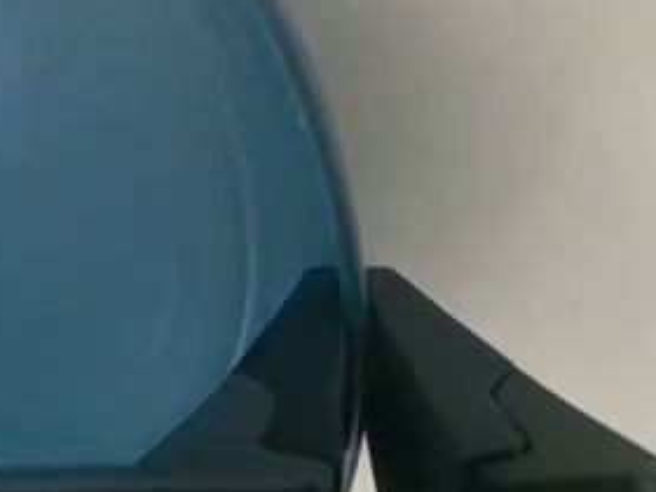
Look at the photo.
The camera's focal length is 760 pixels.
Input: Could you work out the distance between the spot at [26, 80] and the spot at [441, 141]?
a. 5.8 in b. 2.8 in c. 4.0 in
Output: b. 2.8 in
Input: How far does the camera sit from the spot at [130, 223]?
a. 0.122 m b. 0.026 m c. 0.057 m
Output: a. 0.122 m
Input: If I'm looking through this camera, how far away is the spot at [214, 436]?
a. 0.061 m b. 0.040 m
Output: a. 0.061 m
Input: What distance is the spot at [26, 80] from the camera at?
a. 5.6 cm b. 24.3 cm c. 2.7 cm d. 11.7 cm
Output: d. 11.7 cm
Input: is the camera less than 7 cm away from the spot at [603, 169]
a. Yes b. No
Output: b. No
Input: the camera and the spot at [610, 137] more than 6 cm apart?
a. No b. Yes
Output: b. Yes
